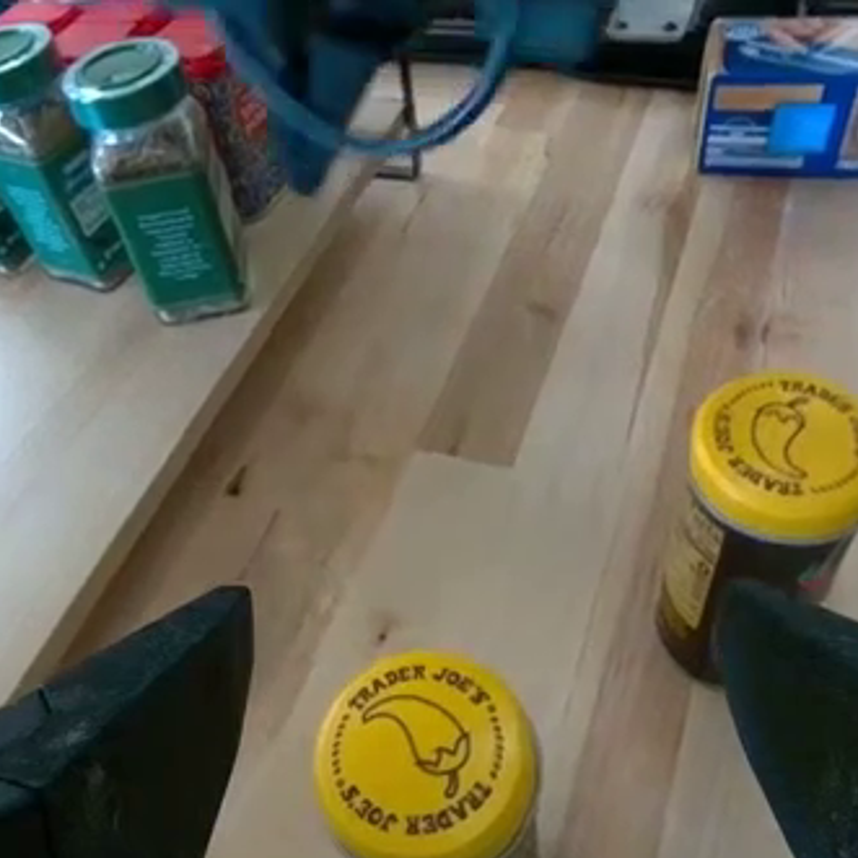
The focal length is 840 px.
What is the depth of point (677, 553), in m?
0.256
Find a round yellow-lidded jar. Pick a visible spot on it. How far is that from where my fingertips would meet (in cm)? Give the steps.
Where the fingertips would meet: pixel (474, 622), depth ≈ 11.0 cm
Round yellow-lidded jar: pixel (426, 776), depth ≈ 17.3 cm
Forward = object depth - fingertip depth = 17.3 - 11.0 = 6.3 cm
Right of the fingertips ≈ -0.4 cm
Down from the fingertips ≈ 4.3 cm
Total distance = √(forward² + right² + down²) = √(6.3² + (-0.4)² + 4.3²) = 7.6 cm
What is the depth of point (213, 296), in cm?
36.9
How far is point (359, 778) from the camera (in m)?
0.175
